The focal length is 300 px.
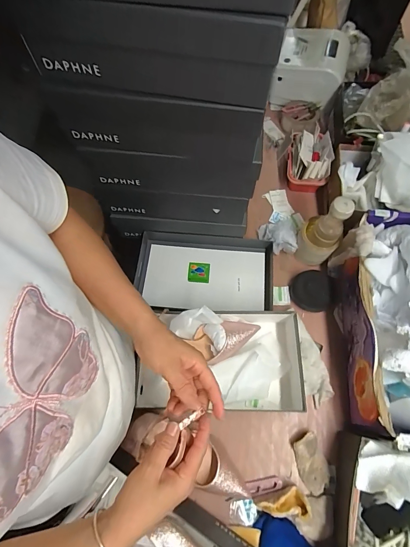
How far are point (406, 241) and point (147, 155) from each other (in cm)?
47.5

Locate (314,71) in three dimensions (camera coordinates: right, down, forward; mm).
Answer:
(287, -527, 785)

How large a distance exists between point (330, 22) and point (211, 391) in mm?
1118

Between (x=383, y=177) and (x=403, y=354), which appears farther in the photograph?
(x=383, y=177)

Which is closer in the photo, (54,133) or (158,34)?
(158,34)

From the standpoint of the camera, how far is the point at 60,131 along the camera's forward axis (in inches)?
18.07

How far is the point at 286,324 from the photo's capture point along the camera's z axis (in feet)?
2.122

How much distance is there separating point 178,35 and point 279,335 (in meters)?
0.535

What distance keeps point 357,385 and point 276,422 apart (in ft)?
0.543

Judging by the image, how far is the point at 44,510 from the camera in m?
0.379

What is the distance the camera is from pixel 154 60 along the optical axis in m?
0.344

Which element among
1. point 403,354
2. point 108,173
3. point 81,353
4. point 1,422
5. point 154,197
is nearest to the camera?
point 1,422

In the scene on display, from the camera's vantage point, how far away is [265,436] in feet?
1.874

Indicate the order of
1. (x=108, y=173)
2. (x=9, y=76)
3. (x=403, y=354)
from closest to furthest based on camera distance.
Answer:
(x=9, y=76) < (x=403, y=354) < (x=108, y=173)

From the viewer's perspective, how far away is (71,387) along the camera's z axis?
0.304 m

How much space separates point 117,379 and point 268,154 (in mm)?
713

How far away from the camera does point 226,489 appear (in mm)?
508

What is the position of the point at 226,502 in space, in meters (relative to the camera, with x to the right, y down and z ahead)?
(0.038, 0.408, 0.536)

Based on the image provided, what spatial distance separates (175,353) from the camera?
379 mm

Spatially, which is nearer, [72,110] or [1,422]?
[1,422]

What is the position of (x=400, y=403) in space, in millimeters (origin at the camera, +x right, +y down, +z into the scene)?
(299, 198, 460)

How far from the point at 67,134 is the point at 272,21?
327 millimetres

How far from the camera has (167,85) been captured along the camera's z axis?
37.0cm
